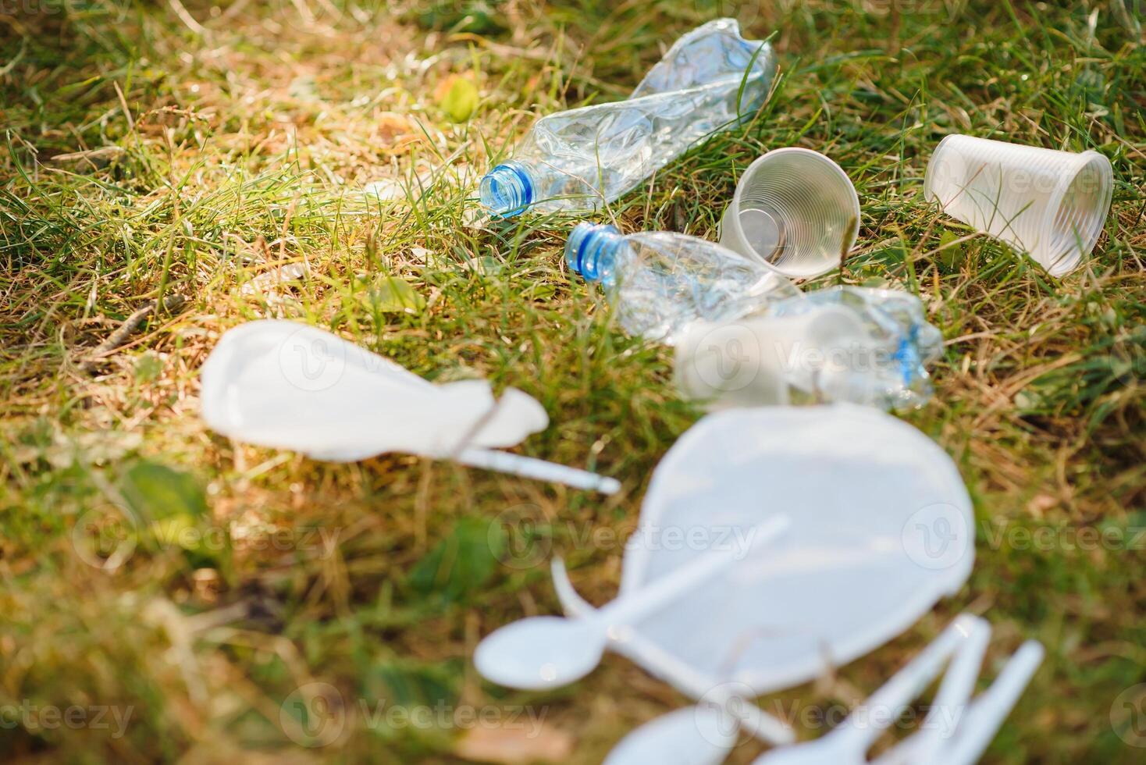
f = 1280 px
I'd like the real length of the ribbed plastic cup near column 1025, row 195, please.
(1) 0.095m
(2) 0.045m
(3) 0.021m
1
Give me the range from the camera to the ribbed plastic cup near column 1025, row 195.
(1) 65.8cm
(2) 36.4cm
1
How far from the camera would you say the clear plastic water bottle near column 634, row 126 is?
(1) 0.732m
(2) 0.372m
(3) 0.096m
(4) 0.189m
1
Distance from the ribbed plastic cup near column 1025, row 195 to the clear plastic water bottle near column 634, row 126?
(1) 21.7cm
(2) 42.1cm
1
